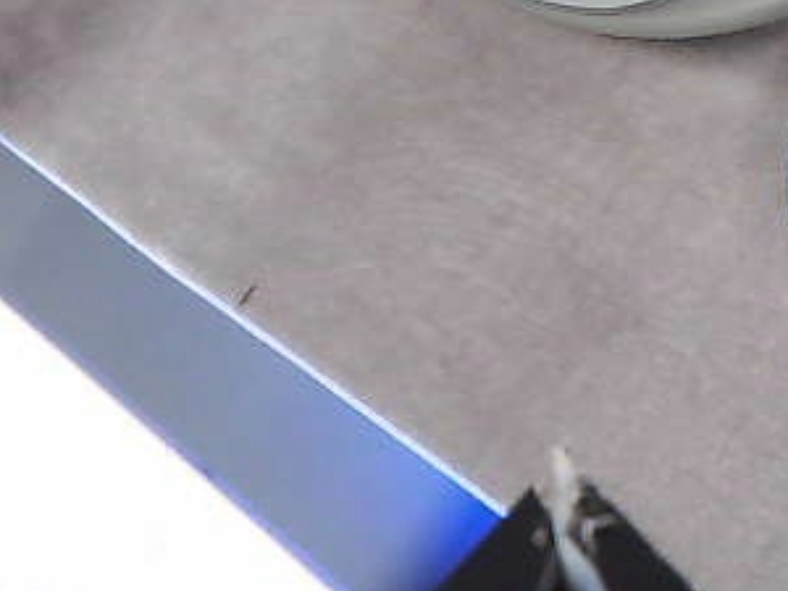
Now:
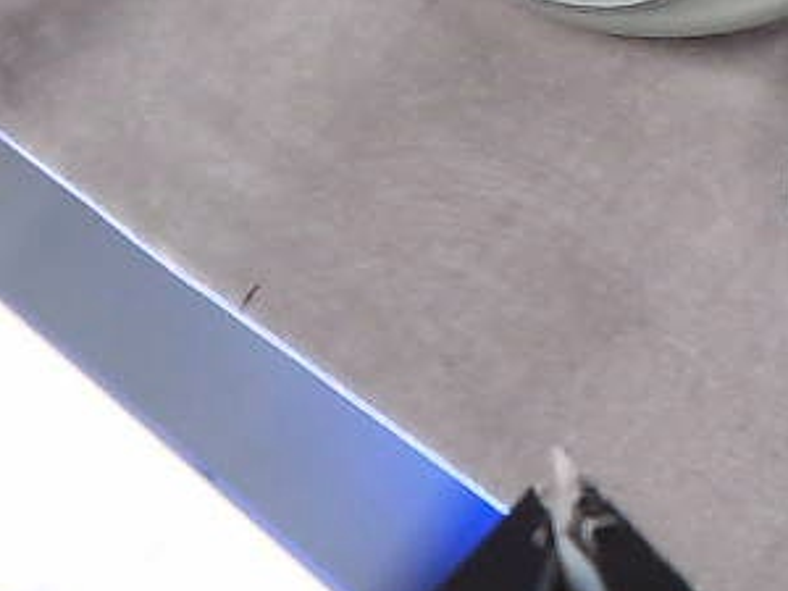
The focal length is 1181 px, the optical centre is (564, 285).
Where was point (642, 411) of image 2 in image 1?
[638, 411]
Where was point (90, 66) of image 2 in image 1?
[88, 68]
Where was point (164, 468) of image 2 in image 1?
[161, 469]
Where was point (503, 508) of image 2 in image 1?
[500, 508]
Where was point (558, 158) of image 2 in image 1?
[554, 159]
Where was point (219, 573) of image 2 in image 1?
[216, 574]
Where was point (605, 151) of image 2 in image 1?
[602, 151]
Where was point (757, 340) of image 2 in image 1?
[753, 340]
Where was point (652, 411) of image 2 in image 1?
[649, 411]
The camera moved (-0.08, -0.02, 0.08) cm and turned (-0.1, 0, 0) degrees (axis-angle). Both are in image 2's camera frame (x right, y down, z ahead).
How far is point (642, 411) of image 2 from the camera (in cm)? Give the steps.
Match in image 1: (638, 411)
Lens distortion: small
Corrected for the turn = (638, 411) rotated by (0.1, 0, 0) degrees = (638, 409)
Disparity in x = 638 − 642 = -4 px, too small to triangulate
Depth ≈ 38.7 cm
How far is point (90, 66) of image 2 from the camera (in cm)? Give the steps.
Match in image 1: (88, 68)
Lens distortion: small
Corrected for the turn = (88, 68) rotated by (0.1, 0, 0) degrees = (88, 66)
Disparity in x = 88 − 90 = -2 px, too small to triangulate
Depth ≈ 52.5 cm
